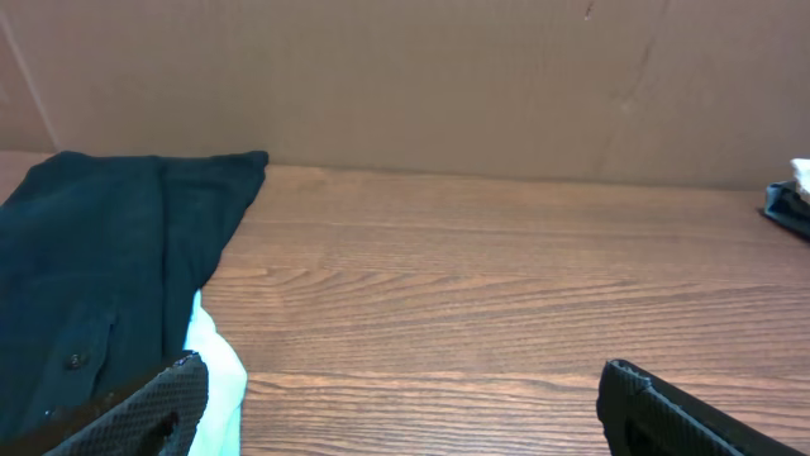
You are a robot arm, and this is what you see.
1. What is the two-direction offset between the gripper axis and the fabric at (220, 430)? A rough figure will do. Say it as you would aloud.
one hundred twelve millimetres to the left, one hundred forty-six millimetres down
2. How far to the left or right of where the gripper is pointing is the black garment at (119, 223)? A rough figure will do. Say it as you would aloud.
two hundred seventy-eight millimetres to the left
